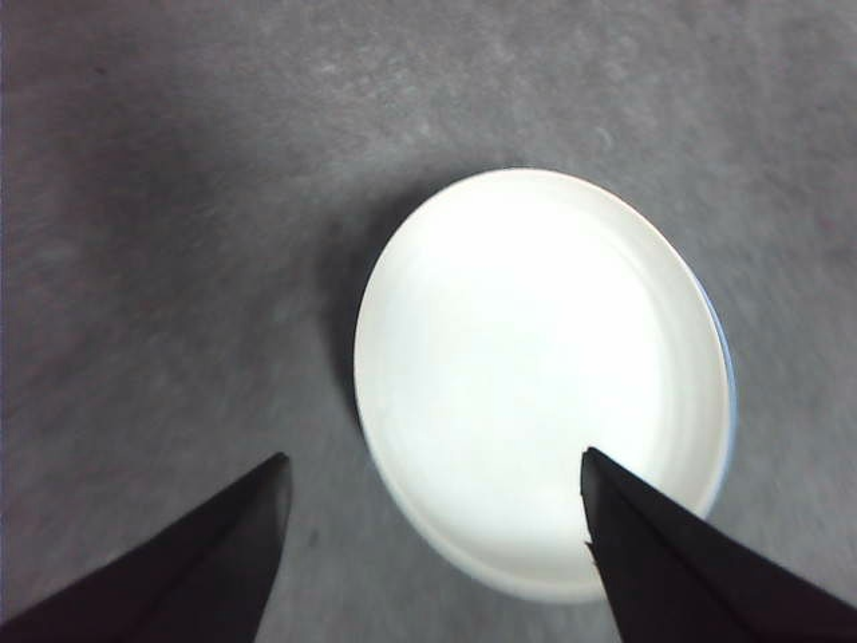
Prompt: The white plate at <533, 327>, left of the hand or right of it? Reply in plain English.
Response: For the white plate at <533, 327>, it's right.

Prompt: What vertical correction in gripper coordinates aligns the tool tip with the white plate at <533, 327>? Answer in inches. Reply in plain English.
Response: You'd move 1.7 in down.

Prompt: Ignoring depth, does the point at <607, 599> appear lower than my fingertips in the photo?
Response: Yes.

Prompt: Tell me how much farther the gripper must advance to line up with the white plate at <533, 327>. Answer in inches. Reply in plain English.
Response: 7.7 in ahead.

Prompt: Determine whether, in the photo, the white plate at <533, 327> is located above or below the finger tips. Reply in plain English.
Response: In the photo, the white plate at <533, 327> is above the finger tips.

